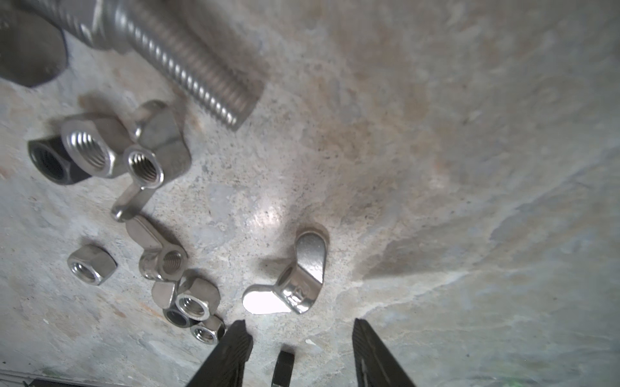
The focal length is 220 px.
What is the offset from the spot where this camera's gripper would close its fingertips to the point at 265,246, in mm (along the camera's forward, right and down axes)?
(18, -16, -32)

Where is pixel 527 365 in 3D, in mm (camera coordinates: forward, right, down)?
(111, 118, 75)

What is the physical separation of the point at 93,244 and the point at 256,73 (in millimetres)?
158

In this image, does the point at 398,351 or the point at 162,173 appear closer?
the point at 162,173

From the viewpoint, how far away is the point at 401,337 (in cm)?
12.3

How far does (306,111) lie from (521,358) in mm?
155

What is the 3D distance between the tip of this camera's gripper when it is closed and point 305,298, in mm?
15

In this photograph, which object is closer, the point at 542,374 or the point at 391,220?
the point at 391,220

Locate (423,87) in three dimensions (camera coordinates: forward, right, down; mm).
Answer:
(66, 38, -34)

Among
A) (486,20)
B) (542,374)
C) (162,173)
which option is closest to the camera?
(486,20)

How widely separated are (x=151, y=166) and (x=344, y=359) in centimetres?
15.4

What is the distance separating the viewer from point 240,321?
10.0 centimetres

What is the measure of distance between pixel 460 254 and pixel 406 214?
29mm

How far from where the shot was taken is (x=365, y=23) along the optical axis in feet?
0.202

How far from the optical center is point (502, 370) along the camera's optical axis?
11.7 cm

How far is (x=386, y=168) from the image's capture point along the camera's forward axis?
0.262 ft

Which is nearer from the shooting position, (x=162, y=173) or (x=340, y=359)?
(x=162, y=173)

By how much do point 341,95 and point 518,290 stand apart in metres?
0.105

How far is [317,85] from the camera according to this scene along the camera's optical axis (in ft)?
0.236

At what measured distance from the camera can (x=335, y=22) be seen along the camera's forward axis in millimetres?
63

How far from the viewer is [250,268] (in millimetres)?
123

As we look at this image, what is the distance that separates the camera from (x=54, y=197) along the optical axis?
0.131 metres

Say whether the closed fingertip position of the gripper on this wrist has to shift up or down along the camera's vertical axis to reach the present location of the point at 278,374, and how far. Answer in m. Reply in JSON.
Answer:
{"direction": "down", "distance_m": 0.055}

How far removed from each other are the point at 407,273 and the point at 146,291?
0.581ft

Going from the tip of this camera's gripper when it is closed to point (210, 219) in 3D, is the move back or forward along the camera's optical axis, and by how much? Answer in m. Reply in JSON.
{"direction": "forward", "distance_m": 0.017}

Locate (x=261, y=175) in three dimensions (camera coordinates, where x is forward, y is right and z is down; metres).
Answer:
(0.093, -0.016, -0.013)

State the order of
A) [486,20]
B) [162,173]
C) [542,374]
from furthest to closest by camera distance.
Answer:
[542,374] > [162,173] > [486,20]
